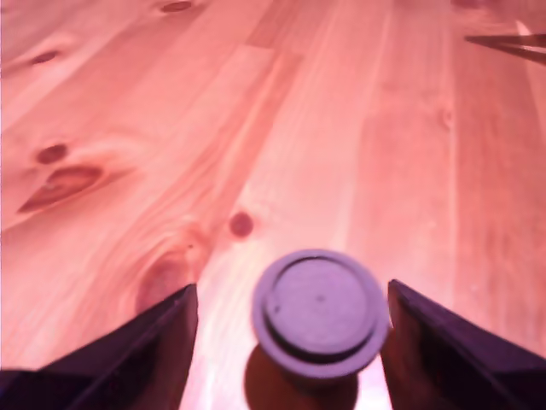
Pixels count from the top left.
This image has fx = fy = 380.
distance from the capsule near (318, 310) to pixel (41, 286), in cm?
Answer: 11.3 cm
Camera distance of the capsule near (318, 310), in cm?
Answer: 9.9 cm
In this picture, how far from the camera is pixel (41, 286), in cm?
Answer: 14.9 cm
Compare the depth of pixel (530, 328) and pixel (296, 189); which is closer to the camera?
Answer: pixel (530, 328)
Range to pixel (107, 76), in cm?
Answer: 24.5 cm
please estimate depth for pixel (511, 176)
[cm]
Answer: 18.4 cm
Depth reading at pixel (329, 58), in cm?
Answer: 25.6 cm
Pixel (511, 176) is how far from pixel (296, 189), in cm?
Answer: 10.2 cm
